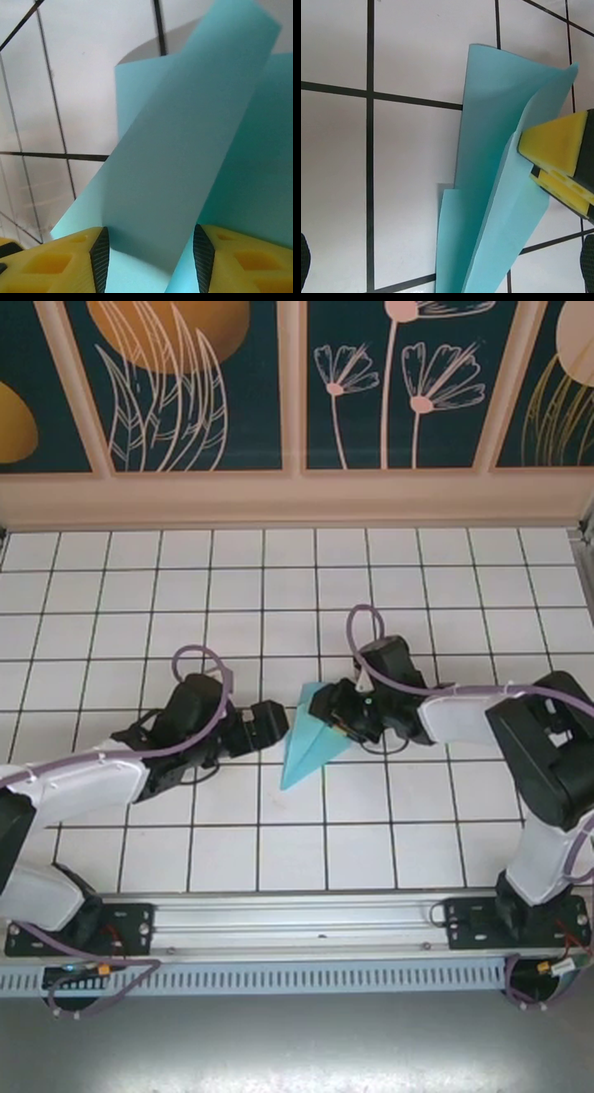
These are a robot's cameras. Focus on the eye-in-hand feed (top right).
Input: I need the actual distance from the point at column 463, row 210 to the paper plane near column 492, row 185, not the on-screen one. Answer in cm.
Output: 2.9
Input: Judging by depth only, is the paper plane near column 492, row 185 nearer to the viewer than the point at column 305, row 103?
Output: No
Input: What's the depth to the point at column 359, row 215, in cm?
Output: 13.8
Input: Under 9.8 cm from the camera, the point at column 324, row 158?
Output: No
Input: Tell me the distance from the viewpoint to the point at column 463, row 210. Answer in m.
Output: 0.176
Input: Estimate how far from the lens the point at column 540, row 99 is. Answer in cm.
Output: 18.7
